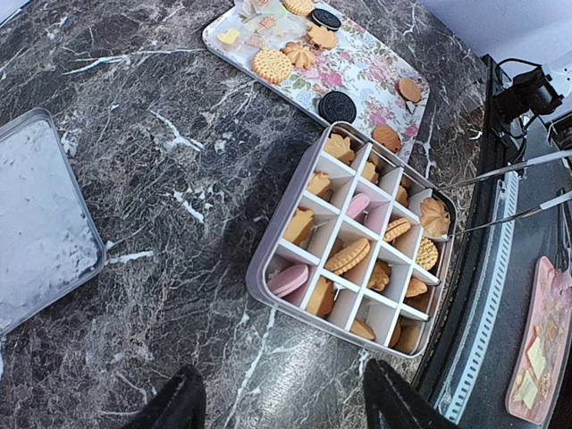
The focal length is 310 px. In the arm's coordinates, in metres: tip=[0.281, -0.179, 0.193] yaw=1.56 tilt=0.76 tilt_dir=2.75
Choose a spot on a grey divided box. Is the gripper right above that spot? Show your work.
Grey divided box: at (378, 308)
Where the gripper would land: (217, 330)
Gap right in the picture: about 0.154 m
Gap up in the picture: about 0.015 m
Picture right, in the arm's axes = (cos(yaw), sin(yaw)) = (cos(1.56), sin(1.56)) = (0.011, 1.000)
Picture up, in the arm's axes = (-sin(yaw), cos(yaw)) = (-1.000, 0.011)
Move = gap right * picture right + gap up * picture up = 0.154 * (0.011, 1.000) + 0.015 * (-1.000, 0.011) = (-0.013, 0.154) m
New position = tip + move = (0.281, -0.179) + (-0.013, 0.154) = (0.268, -0.025) m
Distance to move = sqrt((-0.013)^2 + 0.154^2) = 0.155 m
Lined up (within 0.02 m)? 0.155 >= 0.02, so no
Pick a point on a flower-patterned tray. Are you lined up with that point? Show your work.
Flower-patterned tray: at (362, 69)
Where the gripper would land: (217, 330)
Gap right in the picture: about 0.181 m
Gap up in the picture: about 0.331 m
Picture right, in the arm's axes = (cos(yaw), sin(yaw)) = (cos(1.56), sin(1.56)) = (0.011, 1.000)
Picture up, in the arm's axes = (-sin(yaw), cos(yaw)) = (-1.000, 0.011)
Move = gap right * picture right + gap up * picture up = 0.181 * (0.011, 1.000) + 0.331 * (-1.000, 0.011) = (-0.329, 0.185) m
New position = tip + move = (0.281, -0.179) + (-0.329, 0.185) = (-0.048, 0.006) m
Distance to move = sqrt((-0.329)^2 + 0.185^2) = 0.377 m
Lined up (within 0.02 m)? 0.377 >= 0.02, so no
